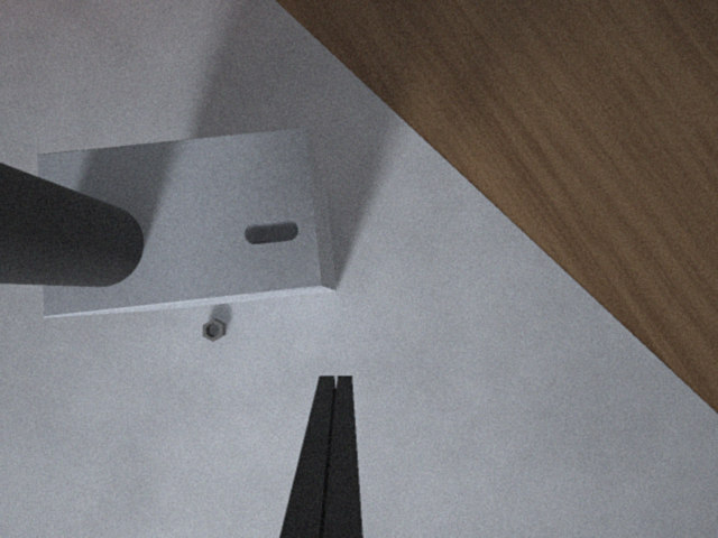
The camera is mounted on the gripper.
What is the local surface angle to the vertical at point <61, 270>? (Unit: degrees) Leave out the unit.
0
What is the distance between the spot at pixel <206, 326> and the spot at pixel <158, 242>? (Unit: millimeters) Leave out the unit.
78
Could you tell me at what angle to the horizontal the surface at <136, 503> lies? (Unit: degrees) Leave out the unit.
0
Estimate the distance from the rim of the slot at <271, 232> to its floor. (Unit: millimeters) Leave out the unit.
9
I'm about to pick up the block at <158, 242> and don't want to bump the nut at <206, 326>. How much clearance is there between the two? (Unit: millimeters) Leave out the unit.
7
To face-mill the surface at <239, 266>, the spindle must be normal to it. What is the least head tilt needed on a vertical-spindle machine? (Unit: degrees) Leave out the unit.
0
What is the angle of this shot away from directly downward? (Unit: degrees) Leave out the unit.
5
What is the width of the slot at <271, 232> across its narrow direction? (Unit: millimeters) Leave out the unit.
6
